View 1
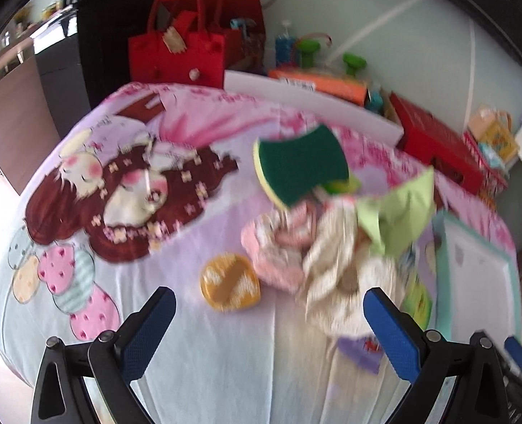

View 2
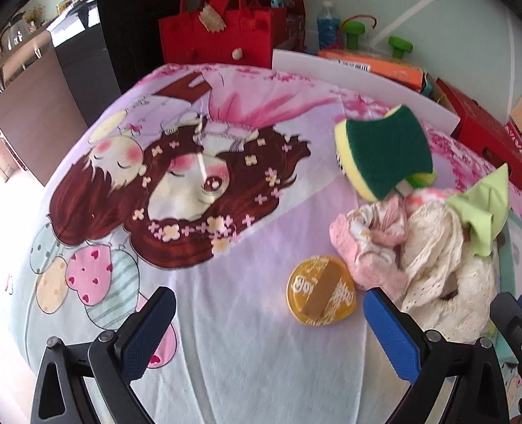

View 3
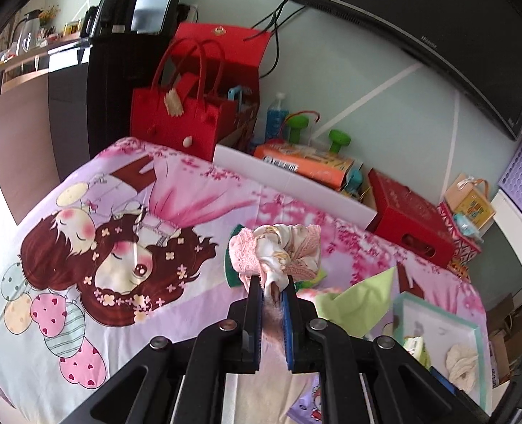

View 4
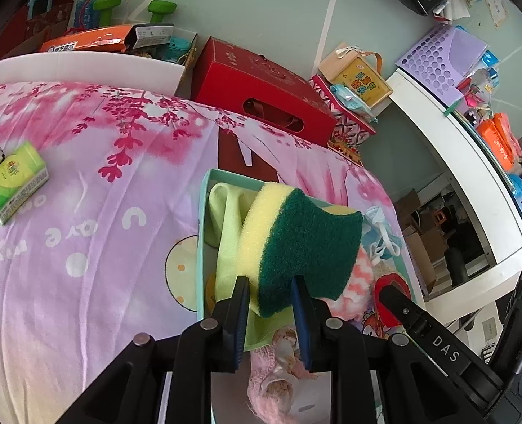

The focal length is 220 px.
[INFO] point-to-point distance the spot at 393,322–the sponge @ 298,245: 14 cm
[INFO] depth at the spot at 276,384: 10 cm
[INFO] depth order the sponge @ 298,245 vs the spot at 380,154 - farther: The spot at 380,154
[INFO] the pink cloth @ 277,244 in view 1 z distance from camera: 20 cm
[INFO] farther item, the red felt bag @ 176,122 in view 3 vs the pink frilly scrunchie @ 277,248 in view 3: The red felt bag
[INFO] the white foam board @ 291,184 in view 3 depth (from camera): 49 cm
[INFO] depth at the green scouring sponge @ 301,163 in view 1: 22 cm
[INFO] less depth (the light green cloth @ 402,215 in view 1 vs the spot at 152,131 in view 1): The light green cloth @ 402,215 in view 1
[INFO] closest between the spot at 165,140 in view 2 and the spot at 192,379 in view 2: The spot at 192,379 in view 2
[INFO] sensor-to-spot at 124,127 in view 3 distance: 54 cm
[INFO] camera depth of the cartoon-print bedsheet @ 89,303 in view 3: 19 cm
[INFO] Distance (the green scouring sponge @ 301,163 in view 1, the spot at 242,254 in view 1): 11 cm
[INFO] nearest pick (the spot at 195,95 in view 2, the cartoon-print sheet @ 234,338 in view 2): The cartoon-print sheet @ 234,338 in view 2
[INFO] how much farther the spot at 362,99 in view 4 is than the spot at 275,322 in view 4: 47 cm
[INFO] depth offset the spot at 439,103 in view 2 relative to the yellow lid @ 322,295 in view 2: 23 cm
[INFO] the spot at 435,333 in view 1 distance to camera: 6 cm
